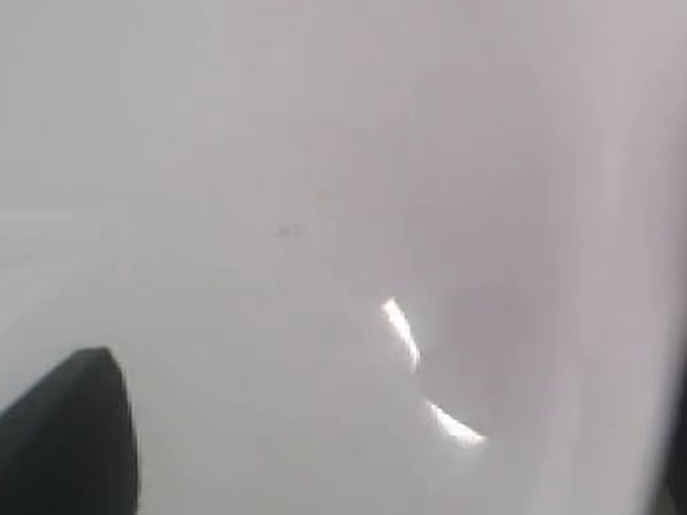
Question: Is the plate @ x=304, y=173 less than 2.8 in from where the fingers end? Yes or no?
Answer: yes

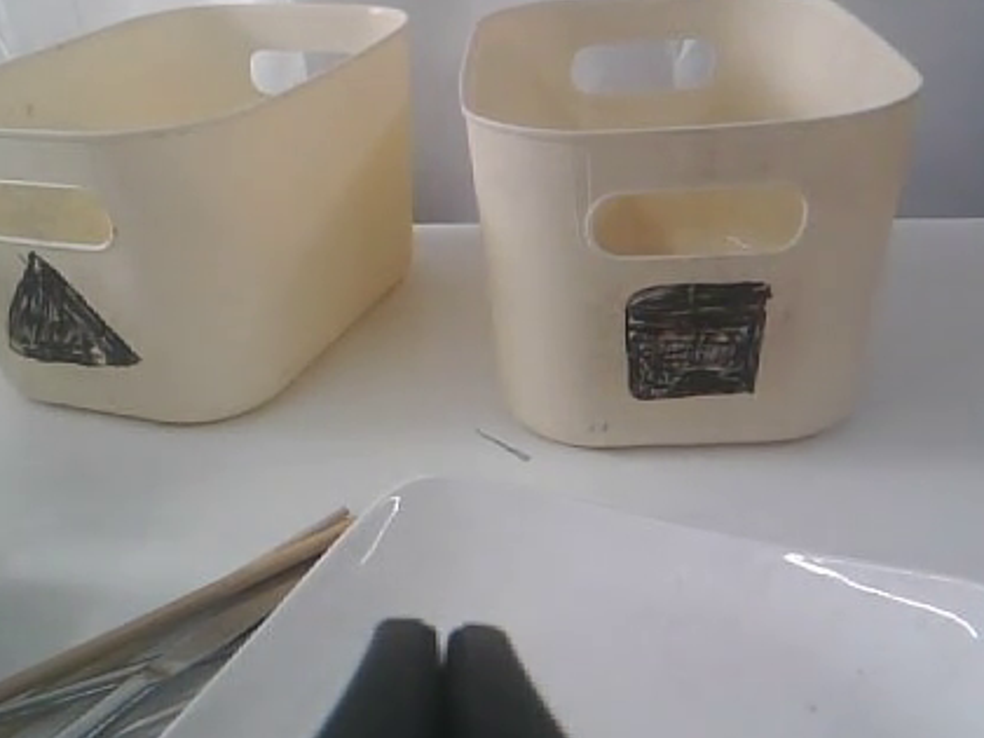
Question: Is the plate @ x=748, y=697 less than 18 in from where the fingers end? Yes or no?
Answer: yes

